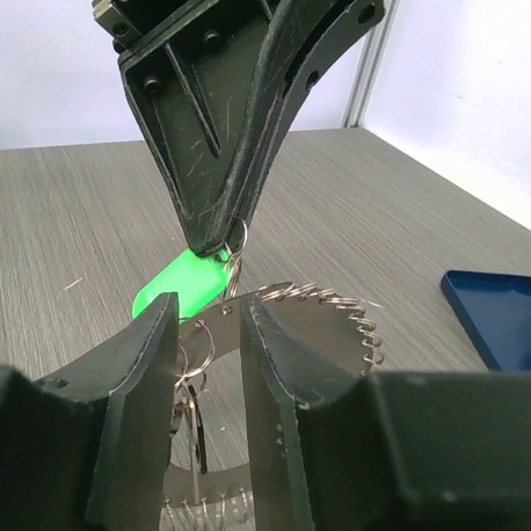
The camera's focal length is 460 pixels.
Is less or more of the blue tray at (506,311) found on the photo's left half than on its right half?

Less

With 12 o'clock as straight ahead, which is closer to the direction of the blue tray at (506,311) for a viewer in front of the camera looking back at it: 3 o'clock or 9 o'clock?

9 o'clock

